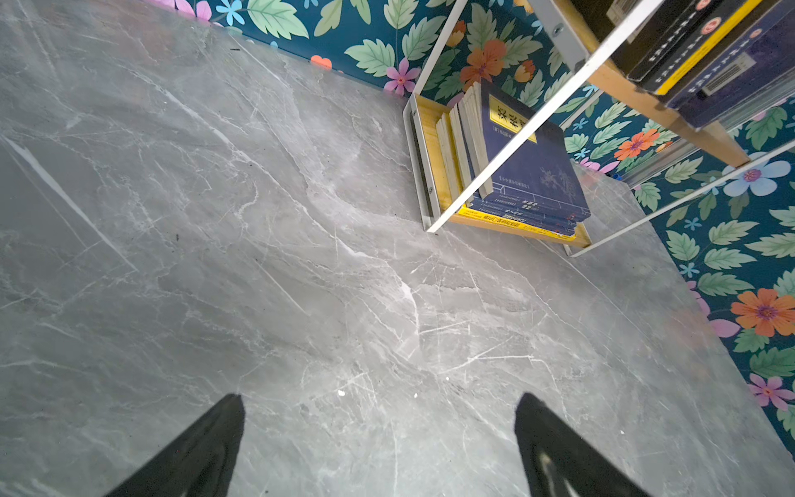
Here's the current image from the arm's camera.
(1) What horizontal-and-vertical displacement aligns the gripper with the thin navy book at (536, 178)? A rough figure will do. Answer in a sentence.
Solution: 19 cm right and 1 cm up should do it.
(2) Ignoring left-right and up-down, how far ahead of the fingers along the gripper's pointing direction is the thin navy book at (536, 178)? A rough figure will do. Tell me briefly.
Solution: Around 27 cm to go.
